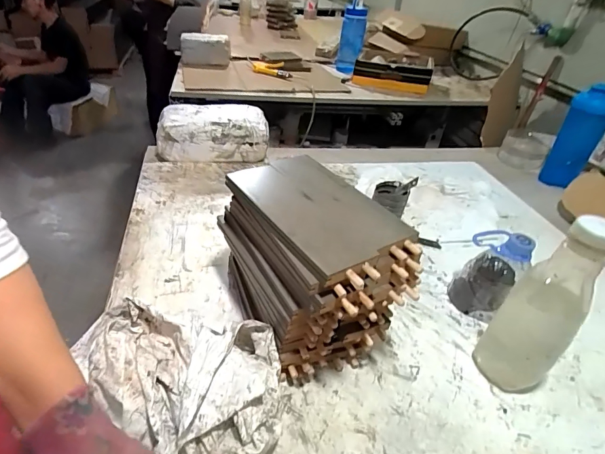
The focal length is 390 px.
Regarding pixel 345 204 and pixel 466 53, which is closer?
pixel 345 204

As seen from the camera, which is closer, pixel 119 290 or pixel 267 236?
pixel 267 236

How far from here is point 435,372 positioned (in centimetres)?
50.0

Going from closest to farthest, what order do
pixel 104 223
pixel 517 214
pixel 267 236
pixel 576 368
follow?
pixel 267 236 < pixel 576 368 < pixel 517 214 < pixel 104 223

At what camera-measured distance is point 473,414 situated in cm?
46.2

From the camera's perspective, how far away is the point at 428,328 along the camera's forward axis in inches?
22.11

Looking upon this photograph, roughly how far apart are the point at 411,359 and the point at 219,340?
25.6 cm

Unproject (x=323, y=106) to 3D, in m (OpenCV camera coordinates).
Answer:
(0.107, -0.648, 2.098)

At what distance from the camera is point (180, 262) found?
1.989ft

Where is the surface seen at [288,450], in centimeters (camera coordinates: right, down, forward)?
(-1.6, 22.8, 39.6)

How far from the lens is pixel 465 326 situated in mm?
568

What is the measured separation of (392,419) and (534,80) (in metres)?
1.39

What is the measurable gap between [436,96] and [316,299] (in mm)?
1396

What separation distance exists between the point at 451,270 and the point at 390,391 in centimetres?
27.2

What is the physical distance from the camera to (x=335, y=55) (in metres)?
1.89

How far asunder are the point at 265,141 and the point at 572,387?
2.329 feet

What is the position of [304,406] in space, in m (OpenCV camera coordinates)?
(0.001, 0.202, 0.438)

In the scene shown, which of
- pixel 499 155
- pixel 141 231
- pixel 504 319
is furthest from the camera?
pixel 499 155

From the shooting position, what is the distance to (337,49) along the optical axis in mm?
1916

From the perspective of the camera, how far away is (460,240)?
0.74 metres

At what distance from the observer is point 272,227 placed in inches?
15.97

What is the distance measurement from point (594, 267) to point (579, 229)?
0.207 feet

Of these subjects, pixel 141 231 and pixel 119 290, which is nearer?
pixel 119 290
